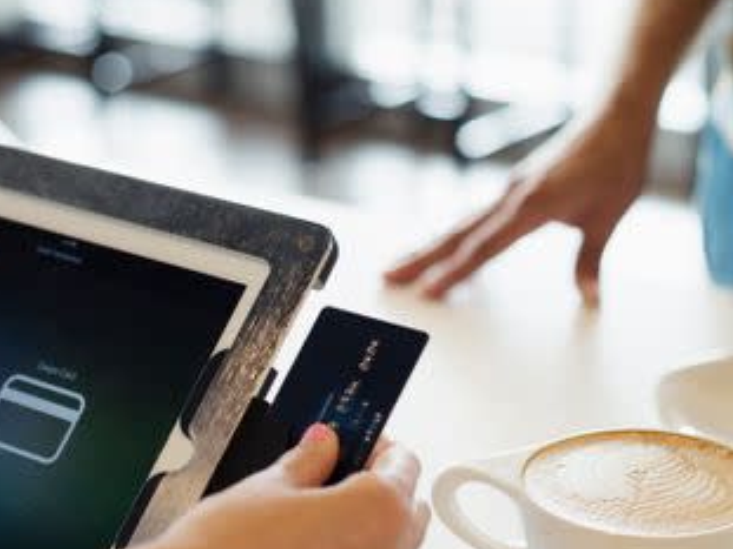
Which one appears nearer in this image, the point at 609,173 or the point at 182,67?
the point at 609,173

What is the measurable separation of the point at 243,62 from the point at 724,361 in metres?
3.57

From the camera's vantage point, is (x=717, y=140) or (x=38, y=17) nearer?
(x=717, y=140)

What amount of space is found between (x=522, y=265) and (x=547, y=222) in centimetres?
4

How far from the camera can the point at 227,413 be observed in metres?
0.78

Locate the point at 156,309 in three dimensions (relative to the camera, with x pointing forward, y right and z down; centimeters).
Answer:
(82, -10, 2)

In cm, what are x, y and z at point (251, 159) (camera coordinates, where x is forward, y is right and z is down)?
(413, -27, -27)

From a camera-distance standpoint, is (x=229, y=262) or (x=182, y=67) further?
(x=182, y=67)

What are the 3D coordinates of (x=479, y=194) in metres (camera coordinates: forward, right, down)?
(3.90, 0.26, -0.18)

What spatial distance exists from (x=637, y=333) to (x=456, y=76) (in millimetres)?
3030

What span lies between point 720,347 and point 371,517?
561mm

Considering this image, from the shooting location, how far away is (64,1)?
4.95 m

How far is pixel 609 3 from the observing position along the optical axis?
410cm

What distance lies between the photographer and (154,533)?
0.77 metres

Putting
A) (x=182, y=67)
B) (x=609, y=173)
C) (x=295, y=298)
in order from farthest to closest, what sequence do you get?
(x=182, y=67), (x=609, y=173), (x=295, y=298)

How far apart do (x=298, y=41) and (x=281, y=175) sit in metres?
0.36

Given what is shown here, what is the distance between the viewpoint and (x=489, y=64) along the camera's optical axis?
14.2ft

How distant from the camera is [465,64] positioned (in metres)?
4.08

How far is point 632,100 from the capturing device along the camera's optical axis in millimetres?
1443

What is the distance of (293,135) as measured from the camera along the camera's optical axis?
14.1 ft

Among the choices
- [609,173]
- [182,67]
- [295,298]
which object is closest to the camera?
[295,298]

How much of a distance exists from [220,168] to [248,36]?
2.29 ft

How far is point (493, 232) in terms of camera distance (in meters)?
1.30
